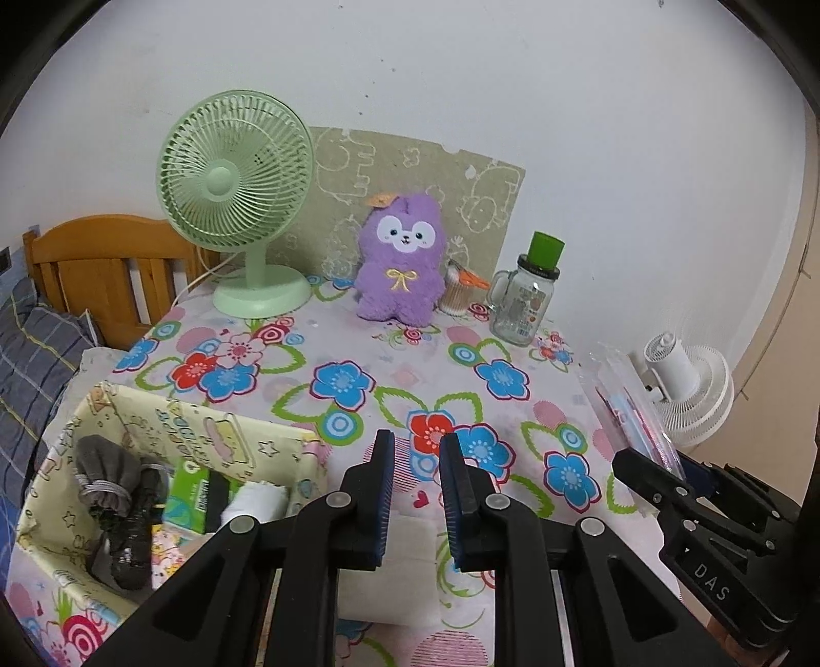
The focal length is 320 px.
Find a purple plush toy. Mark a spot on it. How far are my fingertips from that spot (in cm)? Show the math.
Where the fingertips would meet: at (412, 440), depth ≈ 13.1 cm
Purple plush toy: at (403, 239), depth ≈ 45.3 cm
Ahead = object depth − fingertip depth = 45.3 − 13.1 = 32.2 cm
Right of the fingertips ≈ -1.5 cm
Down from the fingertips ≈ -21.3 cm
Total distance = √(ahead² + right² + down²) = √(32.2² + (-1.5)² + (-21.3)²) = 38.6 cm
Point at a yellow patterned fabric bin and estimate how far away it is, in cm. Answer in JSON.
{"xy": [240, 436], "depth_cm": 17.8}
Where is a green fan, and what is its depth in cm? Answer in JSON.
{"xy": [234, 170], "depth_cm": 26.2}
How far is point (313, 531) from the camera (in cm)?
6.5
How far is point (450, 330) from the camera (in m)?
0.504
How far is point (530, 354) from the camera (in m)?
0.501
